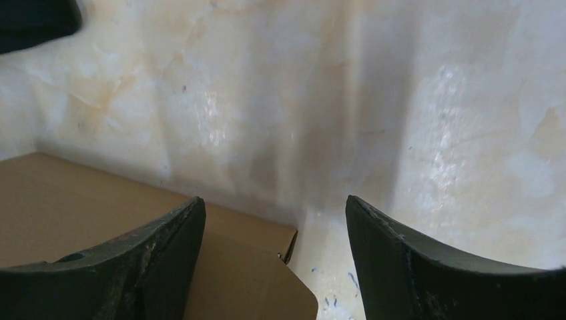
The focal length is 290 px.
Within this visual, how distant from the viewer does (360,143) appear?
0.146m

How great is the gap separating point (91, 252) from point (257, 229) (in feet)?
0.323

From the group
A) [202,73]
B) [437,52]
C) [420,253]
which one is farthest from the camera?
[202,73]

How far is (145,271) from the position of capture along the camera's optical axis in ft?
0.268

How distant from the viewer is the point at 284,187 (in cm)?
16.7

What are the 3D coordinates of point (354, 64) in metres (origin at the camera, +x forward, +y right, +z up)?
(0.134, 0.033, 0.045)

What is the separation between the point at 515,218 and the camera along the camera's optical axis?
5.50 inches

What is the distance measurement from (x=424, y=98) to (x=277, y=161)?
0.080 m

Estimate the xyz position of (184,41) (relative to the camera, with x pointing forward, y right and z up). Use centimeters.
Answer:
(15.1, -5.2, 6.4)

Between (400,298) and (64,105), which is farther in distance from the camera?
(64,105)

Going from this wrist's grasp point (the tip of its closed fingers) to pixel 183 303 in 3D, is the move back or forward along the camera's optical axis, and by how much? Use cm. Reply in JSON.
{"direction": "back", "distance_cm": 3.5}

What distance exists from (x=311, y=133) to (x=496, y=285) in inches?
4.41

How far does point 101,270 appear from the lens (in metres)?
0.062

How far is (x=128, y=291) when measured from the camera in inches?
2.89

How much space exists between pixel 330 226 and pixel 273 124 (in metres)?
0.068

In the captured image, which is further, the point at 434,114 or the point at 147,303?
the point at 434,114

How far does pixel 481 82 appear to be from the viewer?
12.3 cm

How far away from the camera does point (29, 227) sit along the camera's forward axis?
0.144 m

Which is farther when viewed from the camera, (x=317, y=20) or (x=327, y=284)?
(x=327, y=284)

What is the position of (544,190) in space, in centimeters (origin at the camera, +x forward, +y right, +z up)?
(13.2, 12.1, -1.3)

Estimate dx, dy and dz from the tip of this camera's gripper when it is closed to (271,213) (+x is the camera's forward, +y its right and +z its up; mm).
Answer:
(27, -3, -11)

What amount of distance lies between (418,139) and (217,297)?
0.115 metres

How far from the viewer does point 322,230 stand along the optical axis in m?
0.171

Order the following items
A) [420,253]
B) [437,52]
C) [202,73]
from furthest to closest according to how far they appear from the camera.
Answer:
[202,73] → [437,52] → [420,253]

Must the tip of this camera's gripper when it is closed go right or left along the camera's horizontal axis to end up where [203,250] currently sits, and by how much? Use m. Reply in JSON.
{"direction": "left", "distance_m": 0.035}

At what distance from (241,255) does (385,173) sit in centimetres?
8.4

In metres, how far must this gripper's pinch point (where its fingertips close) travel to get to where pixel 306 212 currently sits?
0.029
